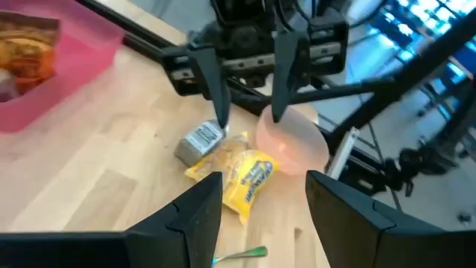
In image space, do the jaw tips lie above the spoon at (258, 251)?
Yes
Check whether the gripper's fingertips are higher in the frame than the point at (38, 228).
Yes
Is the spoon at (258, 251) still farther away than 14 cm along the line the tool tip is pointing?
Yes
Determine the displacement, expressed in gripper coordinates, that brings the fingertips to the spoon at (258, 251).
Right: 1.8 cm, down: 24.2 cm, forward: 19.4 cm
